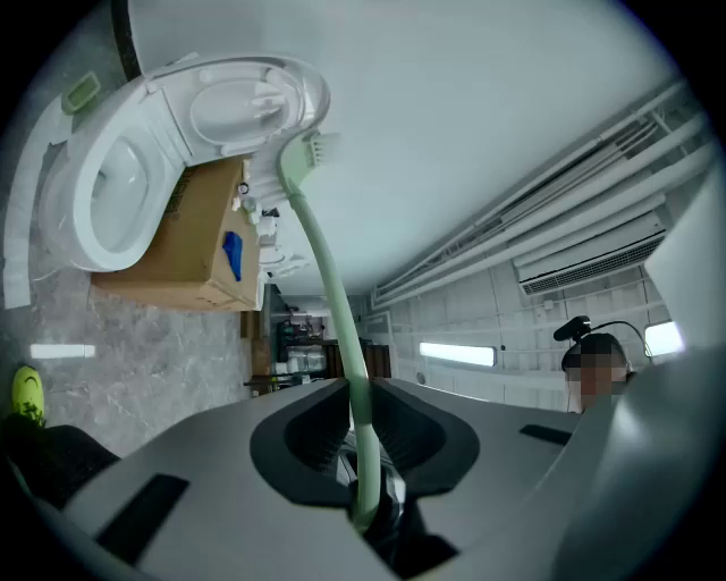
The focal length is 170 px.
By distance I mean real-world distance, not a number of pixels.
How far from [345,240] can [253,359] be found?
224.9 cm

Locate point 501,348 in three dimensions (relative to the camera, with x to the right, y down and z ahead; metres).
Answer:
(1.554, 0.633, 1.576)

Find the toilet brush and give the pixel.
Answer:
(329,283)

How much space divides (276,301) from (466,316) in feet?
11.63

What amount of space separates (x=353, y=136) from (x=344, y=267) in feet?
5.80

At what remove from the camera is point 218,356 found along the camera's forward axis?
1365 mm

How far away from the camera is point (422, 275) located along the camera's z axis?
2.39m

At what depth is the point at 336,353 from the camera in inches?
129.37

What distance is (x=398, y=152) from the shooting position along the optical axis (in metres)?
0.84

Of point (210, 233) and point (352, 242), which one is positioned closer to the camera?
point (210, 233)

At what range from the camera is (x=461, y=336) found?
2.11 m

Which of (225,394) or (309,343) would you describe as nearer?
(225,394)

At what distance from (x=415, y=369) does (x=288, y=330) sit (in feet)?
9.46

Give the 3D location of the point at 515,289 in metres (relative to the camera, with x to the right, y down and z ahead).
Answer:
(1.597, -0.029, 1.463)

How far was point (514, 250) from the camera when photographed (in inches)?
48.52

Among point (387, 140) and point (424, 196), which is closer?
point (387, 140)

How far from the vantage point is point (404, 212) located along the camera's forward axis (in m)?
1.42

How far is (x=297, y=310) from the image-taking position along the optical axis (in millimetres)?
4356
